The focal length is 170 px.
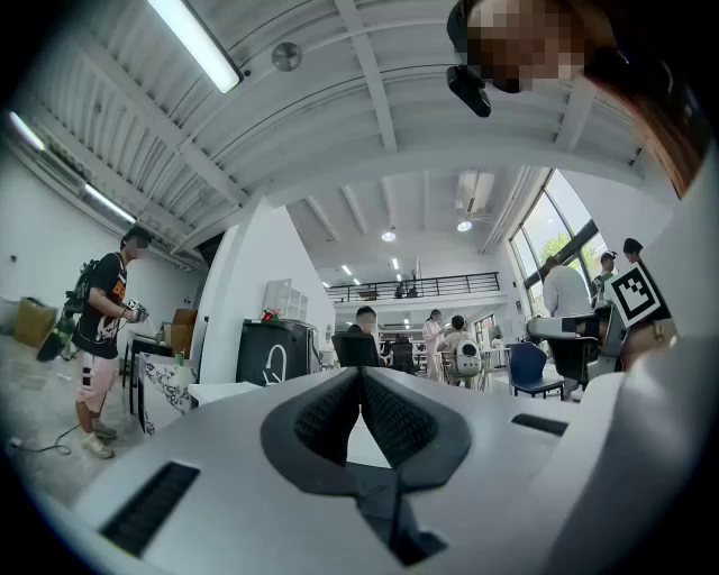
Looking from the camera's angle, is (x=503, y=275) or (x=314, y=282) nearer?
(x=314, y=282)

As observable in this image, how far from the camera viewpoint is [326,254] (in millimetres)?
8659

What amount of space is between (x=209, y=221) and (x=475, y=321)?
33.331 ft

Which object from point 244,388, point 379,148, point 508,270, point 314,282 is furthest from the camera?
point 508,270

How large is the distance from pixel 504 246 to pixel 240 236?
28.453ft

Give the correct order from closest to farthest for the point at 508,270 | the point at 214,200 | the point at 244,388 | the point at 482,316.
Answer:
the point at 244,388
the point at 214,200
the point at 508,270
the point at 482,316

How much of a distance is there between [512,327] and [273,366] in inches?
324.98

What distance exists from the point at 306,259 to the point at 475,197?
19.955 feet

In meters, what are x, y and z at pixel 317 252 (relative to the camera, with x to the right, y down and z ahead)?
(-2.161, -1.758, 8.777)

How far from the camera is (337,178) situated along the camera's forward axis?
1538 mm

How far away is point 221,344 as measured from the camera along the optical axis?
1.204 meters

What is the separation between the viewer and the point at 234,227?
7.534 ft

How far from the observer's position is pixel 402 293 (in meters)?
7.721

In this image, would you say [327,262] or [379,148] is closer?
[379,148]

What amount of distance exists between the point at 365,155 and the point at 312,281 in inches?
141.36

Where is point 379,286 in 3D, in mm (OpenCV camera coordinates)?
(1018, 80, 8252)

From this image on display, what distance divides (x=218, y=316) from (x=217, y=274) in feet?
4.077

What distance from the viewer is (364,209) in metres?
7.138

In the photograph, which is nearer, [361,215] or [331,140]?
[331,140]

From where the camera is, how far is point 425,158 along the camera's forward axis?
4.250ft

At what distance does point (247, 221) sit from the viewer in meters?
1.592

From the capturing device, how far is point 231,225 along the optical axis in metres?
2.144

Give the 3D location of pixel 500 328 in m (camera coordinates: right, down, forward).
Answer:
(6.333, 1.931, 6.189)
